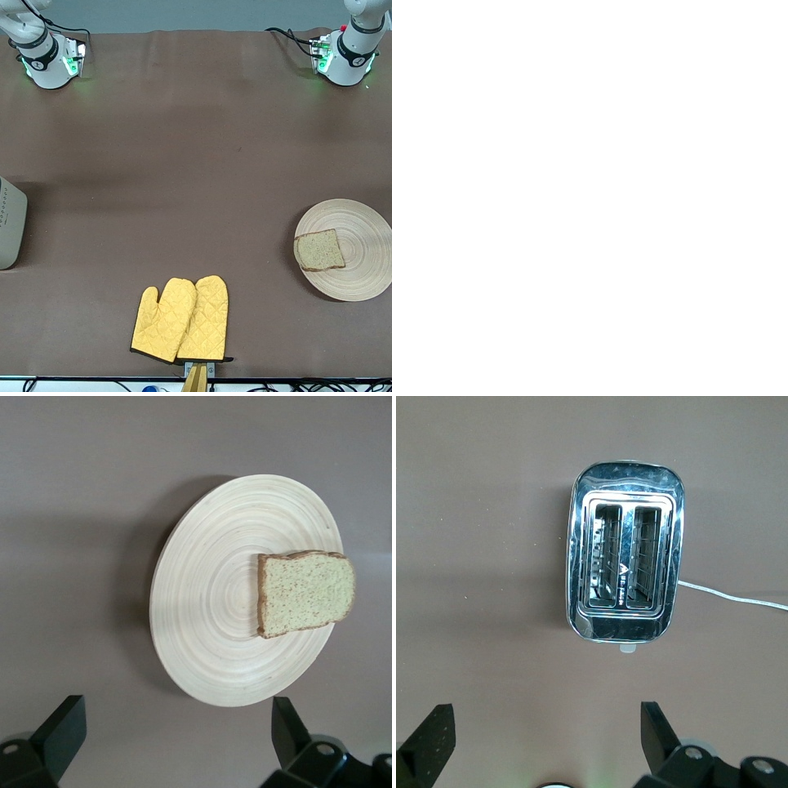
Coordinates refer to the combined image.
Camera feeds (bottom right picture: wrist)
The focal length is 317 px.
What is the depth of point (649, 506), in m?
0.41
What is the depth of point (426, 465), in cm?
57.2
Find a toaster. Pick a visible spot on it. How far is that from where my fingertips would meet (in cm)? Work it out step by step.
Where the fingertips would meet: pixel (547, 708), depth ≈ 16.4 cm
Toaster: pixel (626, 564), depth ≈ 42.7 cm
Ahead = object depth − fingertip depth = 42.7 − 16.4 = 26.3 cm
Right of the fingertips ≈ 8.9 cm
Down from the fingertips ≈ -9.8 cm
Total distance = √(ahead² + right² + down²) = √(26.3² + 8.9² + (-9.8)²) = 29.4 cm
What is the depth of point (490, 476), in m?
0.58
